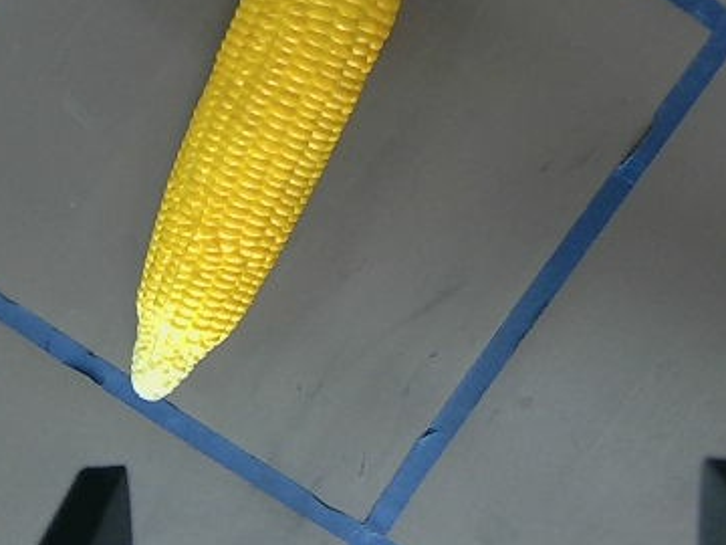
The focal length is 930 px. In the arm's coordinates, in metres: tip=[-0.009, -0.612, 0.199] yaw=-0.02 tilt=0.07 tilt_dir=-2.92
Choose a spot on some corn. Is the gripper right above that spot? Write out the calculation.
Corn: pixel (309, 33)
Going straight down, the gripper lands at: (401, 240)
Gap right in the image ≈ -0.030 m
Gap up in the image ≈ 0.077 m
Image right, in the arm's axes = (cos(yaw), sin(yaw)) = (cos(-0.02), sin(-0.02)) = (1.000, -0.020)
Image up, in the arm's axes = (-sin(yaw), cos(yaw)) = (0.020, 1.000)
Move = gap right × image right + gap up × image up = -0.030 × (1.000, -0.020) + 0.077 × (0.020, 1.000) = (-0.028, 0.078) m
Goal = tip + move = (-0.009, -0.612) + (-0.028, 0.078) = (-0.037, -0.534) m
Length of the move = √((-0.028)² + 0.078²) = 0.083 m
Lined up (within 0.02 m)? 0.083 ≥ 0.02, so no
